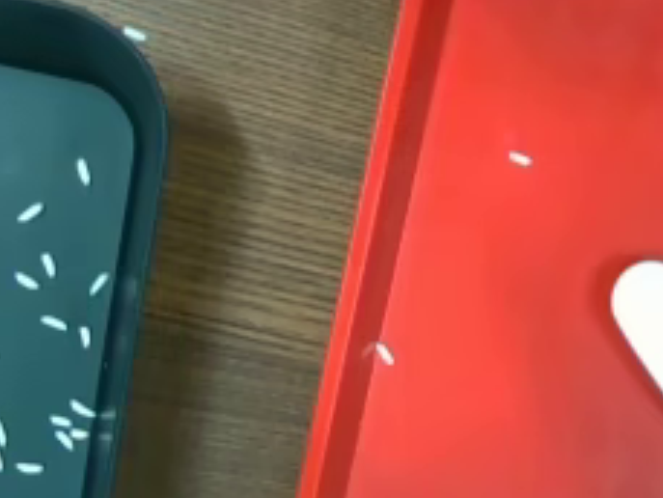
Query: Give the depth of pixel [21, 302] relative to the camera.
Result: Around 10 inches
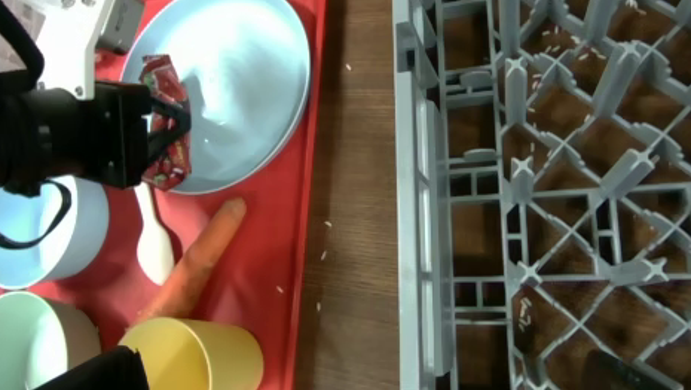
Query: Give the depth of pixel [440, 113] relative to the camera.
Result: Around 13 inches
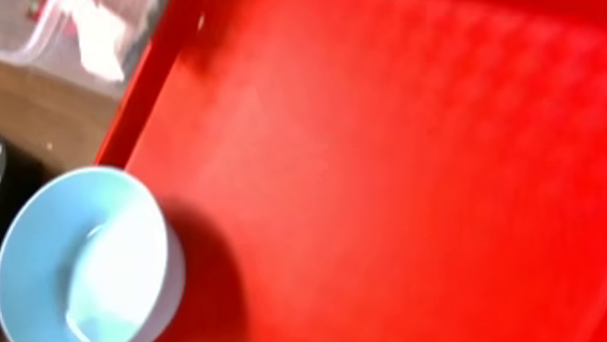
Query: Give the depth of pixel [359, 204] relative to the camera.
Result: Around 13 inches
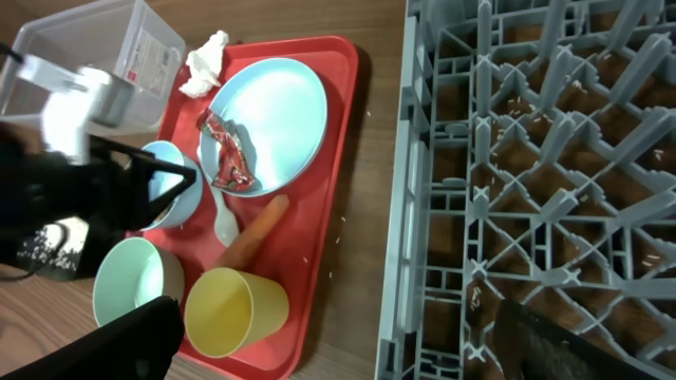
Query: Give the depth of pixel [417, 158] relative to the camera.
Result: Around 11 inches
